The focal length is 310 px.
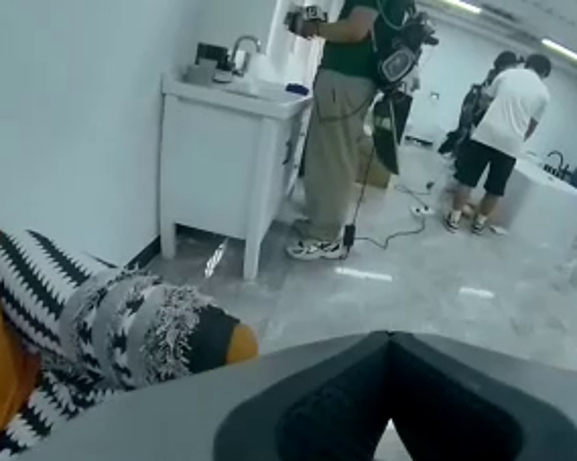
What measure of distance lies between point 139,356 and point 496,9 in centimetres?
539.6

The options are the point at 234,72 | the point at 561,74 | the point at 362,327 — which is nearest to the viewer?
the point at 362,327

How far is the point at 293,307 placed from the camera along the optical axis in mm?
1328

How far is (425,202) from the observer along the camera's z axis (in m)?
2.606

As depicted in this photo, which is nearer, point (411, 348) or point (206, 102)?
point (411, 348)

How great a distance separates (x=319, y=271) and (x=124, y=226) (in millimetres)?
895

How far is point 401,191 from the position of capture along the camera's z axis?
9.047 ft

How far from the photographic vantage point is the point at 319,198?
1.517m

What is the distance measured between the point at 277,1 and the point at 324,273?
228.5 cm

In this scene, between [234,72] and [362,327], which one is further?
[234,72]

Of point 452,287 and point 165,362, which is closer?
point 165,362

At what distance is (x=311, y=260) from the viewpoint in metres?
1.636

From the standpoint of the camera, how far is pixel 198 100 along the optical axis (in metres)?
1.134

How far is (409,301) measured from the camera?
1.423 m

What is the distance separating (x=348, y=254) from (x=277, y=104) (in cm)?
96.8

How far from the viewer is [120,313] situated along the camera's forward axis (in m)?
0.486

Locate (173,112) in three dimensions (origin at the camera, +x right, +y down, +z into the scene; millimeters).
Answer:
(-464, -442, 1172)

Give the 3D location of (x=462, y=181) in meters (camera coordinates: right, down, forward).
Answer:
(1.388, -0.380, 2.183)

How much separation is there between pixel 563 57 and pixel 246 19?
15.701 feet

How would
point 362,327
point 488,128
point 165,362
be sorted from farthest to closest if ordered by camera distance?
point 488,128, point 362,327, point 165,362

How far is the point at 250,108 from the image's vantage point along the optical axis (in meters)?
1.105

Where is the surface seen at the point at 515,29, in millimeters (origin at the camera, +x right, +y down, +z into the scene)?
(3448, -3243, 3338)

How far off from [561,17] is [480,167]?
353.8 centimetres
